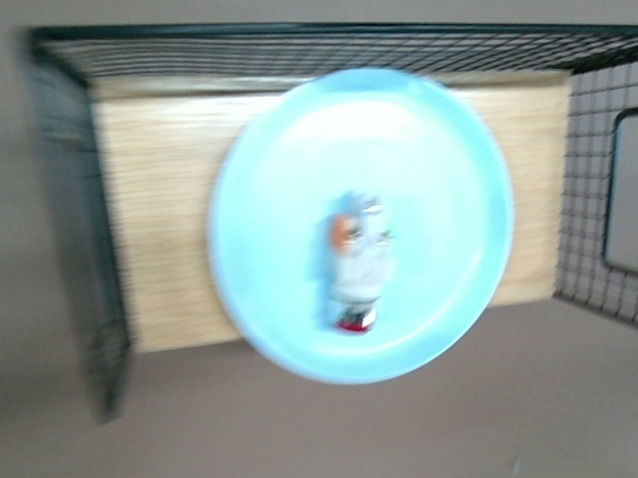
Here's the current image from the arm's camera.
[INFO] width of the blue plate seen at (383, 133) in scene (metres): 0.187
[INFO] sensor-to-blue plate seen at (383, 133) distance (metres): 0.302
